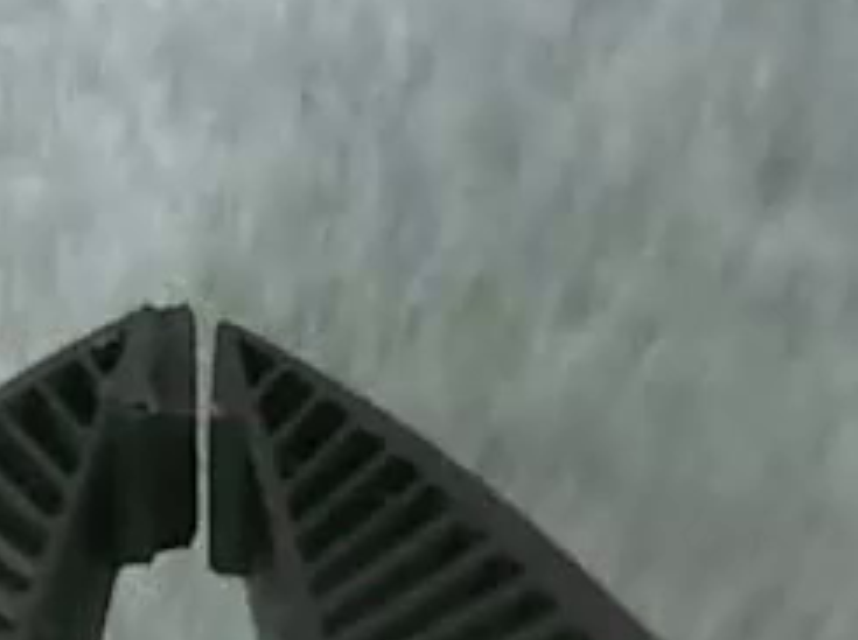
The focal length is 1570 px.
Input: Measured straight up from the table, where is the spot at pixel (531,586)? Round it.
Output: 5 centimetres
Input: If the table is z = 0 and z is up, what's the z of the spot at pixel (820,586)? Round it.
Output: 0 centimetres
